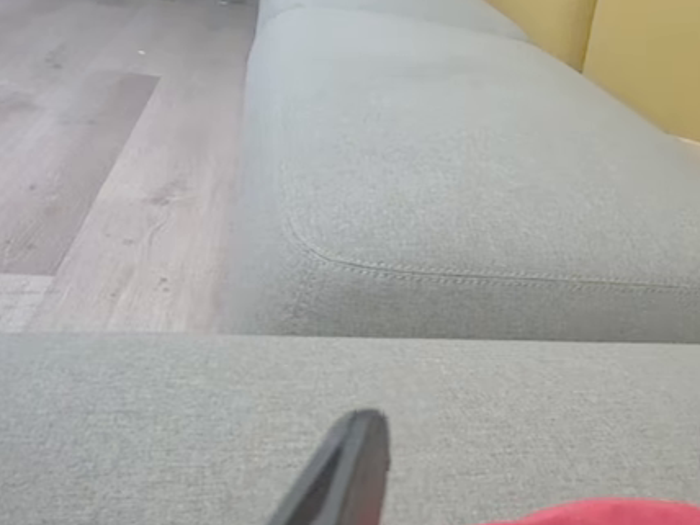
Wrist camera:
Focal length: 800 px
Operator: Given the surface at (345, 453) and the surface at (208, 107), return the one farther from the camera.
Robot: surface at (208, 107)
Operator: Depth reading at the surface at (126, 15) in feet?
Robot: 9.9
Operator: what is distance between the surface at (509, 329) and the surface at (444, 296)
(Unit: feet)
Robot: 0.2
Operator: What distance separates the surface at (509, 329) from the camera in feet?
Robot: 2.0
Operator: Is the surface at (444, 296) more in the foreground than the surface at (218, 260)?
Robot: yes
